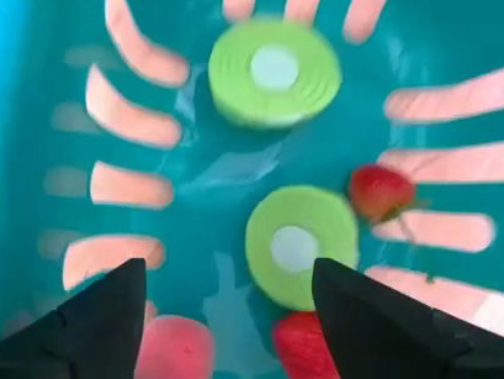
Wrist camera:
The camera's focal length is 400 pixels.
Which vertical direction in the image should the gripper move in to line up with the red strawberry seen at [298, 337]?
=> down
Alignment check: must the red strawberry seen at [298, 337] move left or right in the picture to be in line with the fixed gripper?
=> left
right or left: where does the small red fruit seen at [381, 188] have to go to get to the red strawberry seen at [298, 337]?
=> left
